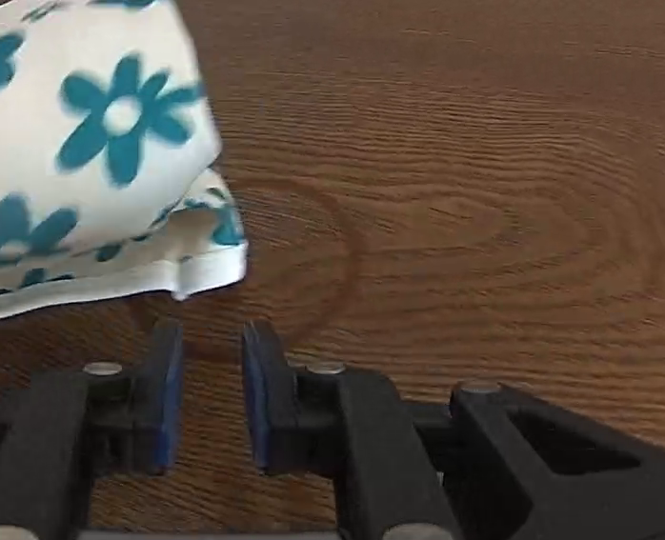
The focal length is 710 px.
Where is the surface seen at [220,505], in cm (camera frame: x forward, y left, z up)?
(18.0, 2.8, -6.3)

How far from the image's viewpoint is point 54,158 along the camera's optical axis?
0.158 m

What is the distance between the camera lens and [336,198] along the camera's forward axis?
0.250m

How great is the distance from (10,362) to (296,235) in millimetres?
105

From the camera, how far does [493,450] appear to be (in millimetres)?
81

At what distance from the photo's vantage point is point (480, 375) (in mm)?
199

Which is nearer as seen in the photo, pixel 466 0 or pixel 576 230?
pixel 576 230

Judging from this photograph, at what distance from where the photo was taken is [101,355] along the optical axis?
214 millimetres

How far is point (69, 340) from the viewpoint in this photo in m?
0.219

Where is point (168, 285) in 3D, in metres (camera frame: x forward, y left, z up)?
(0.217, 0.051, -0.005)

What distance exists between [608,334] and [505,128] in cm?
9.8

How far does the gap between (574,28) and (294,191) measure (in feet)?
0.530

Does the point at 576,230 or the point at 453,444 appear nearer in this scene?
the point at 453,444

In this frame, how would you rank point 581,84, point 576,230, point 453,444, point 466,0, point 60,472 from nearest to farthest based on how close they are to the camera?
point 60,472
point 453,444
point 576,230
point 581,84
point 466,0

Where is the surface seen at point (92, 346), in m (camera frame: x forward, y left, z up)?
(0.216, 0.075, -0.026)

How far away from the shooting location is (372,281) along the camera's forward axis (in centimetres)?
22.5

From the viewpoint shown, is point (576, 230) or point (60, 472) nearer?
point (60, 472)

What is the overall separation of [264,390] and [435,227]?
14.2 centimetres

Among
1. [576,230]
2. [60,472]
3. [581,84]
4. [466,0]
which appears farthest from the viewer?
[466,0]

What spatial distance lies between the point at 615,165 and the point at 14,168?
0.202 metres

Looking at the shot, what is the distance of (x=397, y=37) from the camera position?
0.315 m

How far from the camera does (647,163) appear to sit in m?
0.244

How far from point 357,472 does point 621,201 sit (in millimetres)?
193
